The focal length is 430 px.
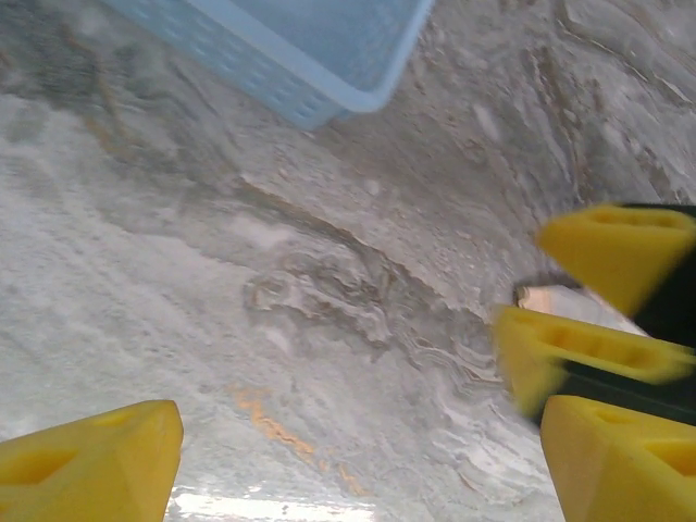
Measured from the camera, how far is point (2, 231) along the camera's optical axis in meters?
0.199

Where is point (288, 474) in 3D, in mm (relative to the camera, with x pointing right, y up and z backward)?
(-39, -130, -259)

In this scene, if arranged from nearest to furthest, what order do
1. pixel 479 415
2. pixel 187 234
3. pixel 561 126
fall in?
pixel 187 234 → pixel 479 415 → pixel 561 126

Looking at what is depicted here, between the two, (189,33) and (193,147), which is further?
(193,147)

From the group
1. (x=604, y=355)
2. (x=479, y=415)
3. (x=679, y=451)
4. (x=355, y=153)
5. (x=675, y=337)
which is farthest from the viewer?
(x=479, y=415)

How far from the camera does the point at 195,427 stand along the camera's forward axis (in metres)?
0.236

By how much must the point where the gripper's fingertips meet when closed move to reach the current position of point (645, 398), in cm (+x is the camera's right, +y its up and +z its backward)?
(8.4, -0.5, -3.1)

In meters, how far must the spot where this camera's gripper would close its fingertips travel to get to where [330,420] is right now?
0.190

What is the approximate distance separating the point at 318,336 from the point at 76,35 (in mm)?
206

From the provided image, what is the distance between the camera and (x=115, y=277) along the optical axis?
0.718 feet

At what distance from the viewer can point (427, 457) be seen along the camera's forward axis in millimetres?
303

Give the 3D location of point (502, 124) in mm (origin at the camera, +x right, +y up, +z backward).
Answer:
(117, 107, -332)

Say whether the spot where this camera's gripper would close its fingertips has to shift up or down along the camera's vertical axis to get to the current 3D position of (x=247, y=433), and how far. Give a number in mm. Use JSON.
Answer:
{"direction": "down", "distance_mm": 65}

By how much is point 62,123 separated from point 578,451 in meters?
0.249

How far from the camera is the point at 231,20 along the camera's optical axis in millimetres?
163

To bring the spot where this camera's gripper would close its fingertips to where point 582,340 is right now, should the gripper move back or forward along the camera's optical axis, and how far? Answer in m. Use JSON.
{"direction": "forward", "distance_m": 0.056}

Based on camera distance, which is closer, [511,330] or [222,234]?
[511,330]

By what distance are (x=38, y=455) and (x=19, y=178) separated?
0.183 meters

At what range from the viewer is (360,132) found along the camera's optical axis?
27.9 centimetres

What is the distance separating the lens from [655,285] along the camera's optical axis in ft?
0.641

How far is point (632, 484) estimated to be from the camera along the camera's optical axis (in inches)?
2.52

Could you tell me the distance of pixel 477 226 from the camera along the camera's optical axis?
32.2cm

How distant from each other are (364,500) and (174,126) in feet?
0.853

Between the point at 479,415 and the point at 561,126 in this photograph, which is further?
the point at 561,126

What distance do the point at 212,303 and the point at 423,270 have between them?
0.470 ft

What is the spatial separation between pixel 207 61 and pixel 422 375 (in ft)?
0.783

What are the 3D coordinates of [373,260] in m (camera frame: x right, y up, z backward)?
(0.013, 0.001, -0.284)
